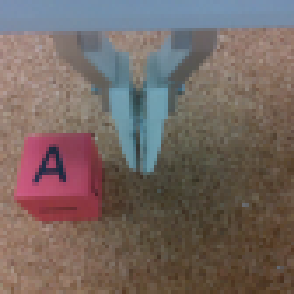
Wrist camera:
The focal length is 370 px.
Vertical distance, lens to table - 18.8 centimeters
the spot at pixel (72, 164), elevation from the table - 3.4 centimeters
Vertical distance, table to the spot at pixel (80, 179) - 3.3 centimeters
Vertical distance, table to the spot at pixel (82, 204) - 2.1 centimeters
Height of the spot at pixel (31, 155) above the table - 3.5 centimeters
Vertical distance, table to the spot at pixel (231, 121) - 0.0 centimeters
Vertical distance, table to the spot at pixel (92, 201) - 2.3 centimeters
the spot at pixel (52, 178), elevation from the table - 3.4 centimeters
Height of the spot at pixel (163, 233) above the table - 0.0 centimeters
